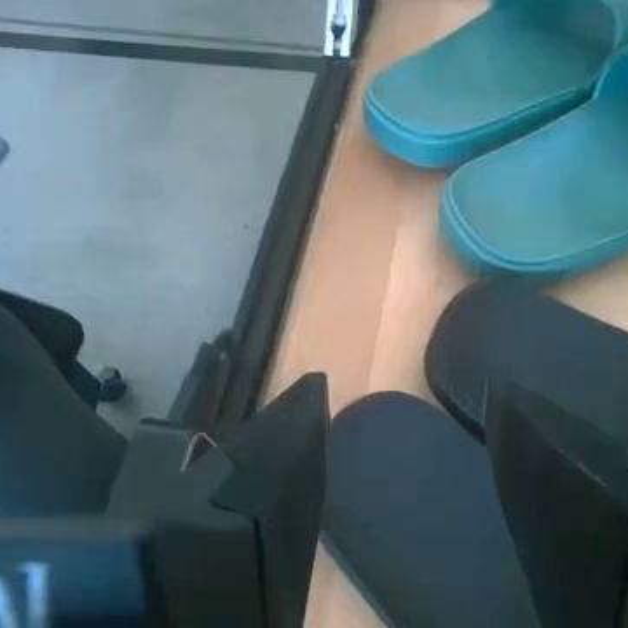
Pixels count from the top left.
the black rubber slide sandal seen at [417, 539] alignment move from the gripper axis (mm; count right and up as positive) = [+14, -109]
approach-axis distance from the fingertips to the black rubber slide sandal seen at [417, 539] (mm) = 83
